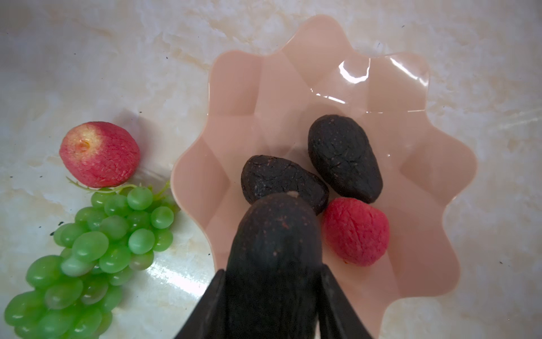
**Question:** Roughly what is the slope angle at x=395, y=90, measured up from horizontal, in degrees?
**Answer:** 52

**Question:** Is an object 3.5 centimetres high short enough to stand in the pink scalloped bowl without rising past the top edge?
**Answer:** yes

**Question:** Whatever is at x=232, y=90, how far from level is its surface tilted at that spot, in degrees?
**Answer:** 50

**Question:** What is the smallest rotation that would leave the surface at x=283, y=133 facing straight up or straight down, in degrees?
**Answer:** 20

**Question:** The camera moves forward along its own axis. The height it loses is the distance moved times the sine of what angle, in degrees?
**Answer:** 80

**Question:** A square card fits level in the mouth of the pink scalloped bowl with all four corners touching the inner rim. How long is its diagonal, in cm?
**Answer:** 23.2

